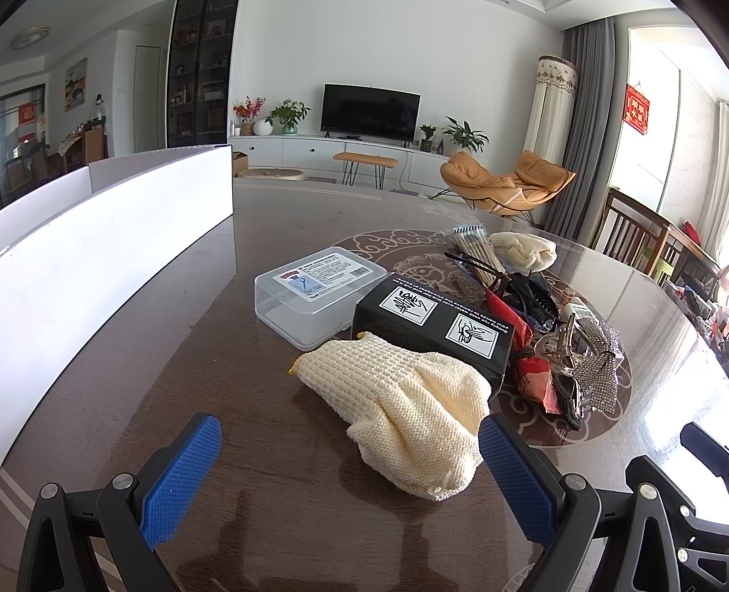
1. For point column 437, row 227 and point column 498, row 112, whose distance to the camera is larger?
point column 498, row 112
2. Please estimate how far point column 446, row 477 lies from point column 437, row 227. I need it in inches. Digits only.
15.7
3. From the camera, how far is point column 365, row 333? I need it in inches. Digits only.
7.6
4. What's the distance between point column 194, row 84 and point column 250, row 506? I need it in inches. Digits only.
146.6
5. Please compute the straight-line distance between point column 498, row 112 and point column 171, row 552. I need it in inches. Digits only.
133.5
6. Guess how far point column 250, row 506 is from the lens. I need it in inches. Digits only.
4.4
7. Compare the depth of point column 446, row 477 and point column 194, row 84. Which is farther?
point column 194, row 84
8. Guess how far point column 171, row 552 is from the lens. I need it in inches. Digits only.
3.1
